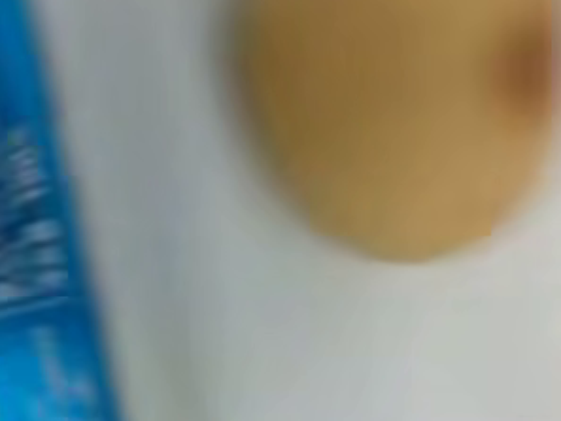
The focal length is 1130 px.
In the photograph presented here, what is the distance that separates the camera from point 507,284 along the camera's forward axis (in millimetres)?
259

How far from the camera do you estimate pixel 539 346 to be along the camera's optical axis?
263mm

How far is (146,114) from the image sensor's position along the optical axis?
0.23 meters

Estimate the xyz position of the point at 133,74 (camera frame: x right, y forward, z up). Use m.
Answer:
(-0.030, 0.231, 0.027)

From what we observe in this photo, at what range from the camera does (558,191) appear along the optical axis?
26.1cm

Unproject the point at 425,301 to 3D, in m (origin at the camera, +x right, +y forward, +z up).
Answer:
(0.033, 0.255, -0.020)

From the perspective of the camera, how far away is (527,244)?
0.852ft

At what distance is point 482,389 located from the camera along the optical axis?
0.26 metres

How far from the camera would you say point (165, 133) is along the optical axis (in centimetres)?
23.5

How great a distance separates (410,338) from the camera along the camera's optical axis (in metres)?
0.26

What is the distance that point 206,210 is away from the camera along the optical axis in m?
0.24
